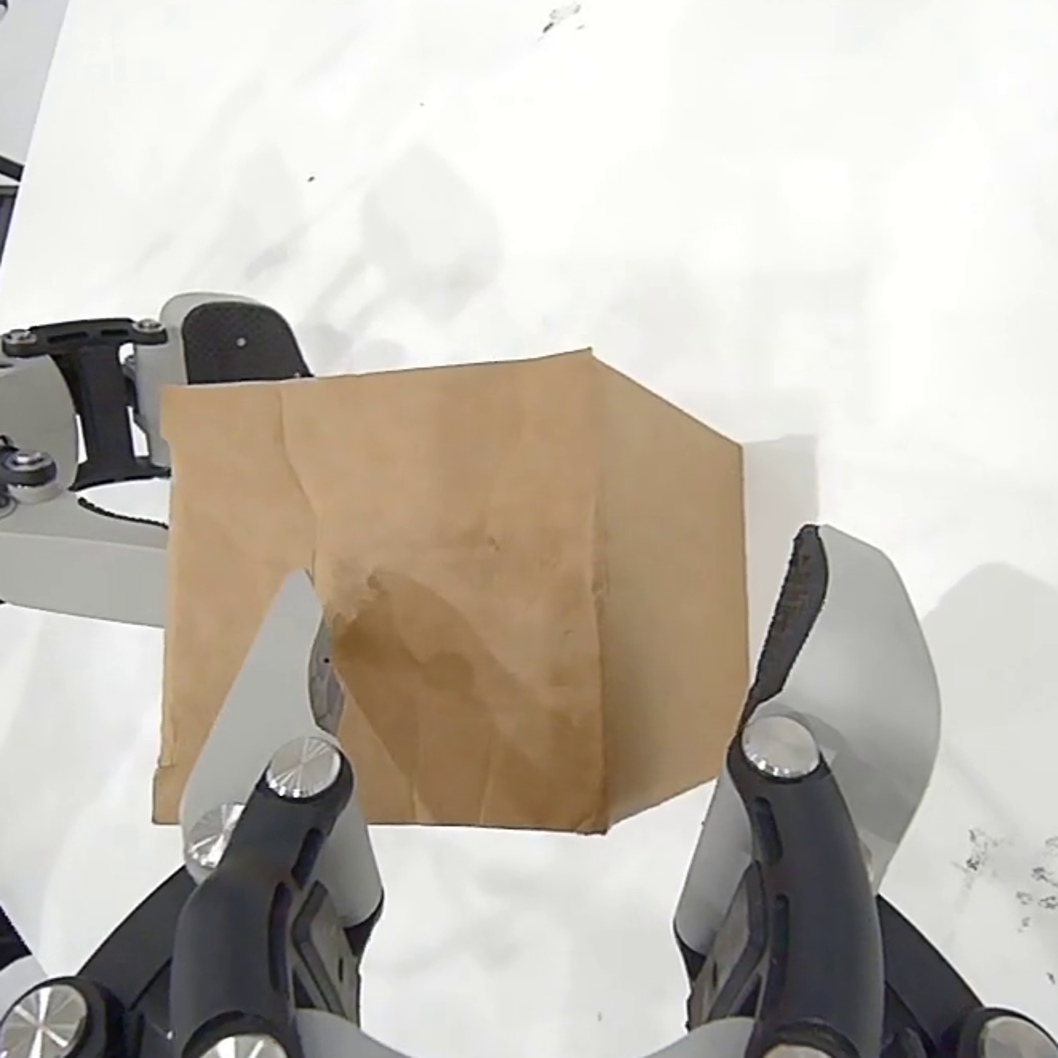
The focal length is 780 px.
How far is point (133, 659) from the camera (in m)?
0.353
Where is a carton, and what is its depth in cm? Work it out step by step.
Location: (472, 548)
Opposite edges: (452, 825), (463, 365)
Apparent size = √((463 - 452)² + (825 - 365)²) = 460 px
Physical size ≈ 7.5 cm
Depth = focal length × physical size / apparent size = 780 × 7.5 / 460 = 12.7 cm
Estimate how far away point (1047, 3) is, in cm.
15.9
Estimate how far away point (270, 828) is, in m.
0.077
